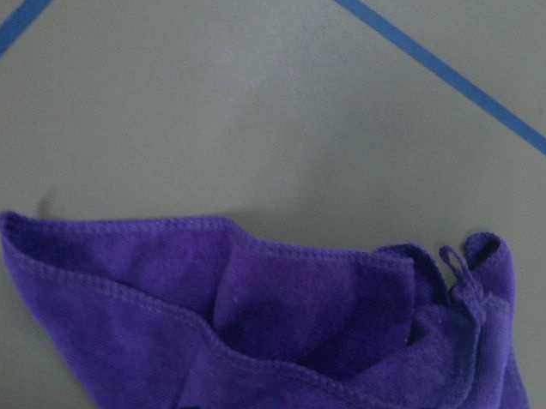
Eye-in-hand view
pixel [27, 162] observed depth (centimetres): 18.1
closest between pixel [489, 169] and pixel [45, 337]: pixel [45, 337]
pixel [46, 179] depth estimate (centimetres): 18.2
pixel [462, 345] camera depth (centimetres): 16.9
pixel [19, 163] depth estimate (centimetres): 18.0
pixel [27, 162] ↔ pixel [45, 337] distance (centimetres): 7.9
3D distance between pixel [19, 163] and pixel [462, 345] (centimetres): 21.1
